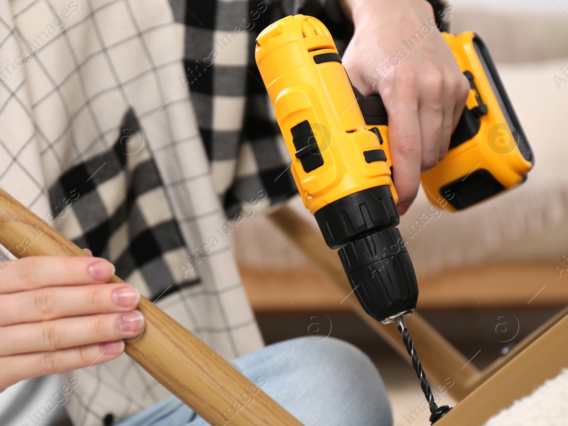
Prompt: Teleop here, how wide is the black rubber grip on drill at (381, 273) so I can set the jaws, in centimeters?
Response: 4.0 centimeters

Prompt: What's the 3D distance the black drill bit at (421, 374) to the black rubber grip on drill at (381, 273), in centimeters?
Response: 8.0 centimeters

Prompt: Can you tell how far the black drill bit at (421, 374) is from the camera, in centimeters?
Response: 49.4 centimeters

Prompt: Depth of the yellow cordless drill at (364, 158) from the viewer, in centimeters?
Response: 48.1 centimeters

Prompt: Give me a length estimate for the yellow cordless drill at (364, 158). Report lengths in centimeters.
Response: 27.0 centimeters

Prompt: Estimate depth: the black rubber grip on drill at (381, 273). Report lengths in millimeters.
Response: 467 millimeters

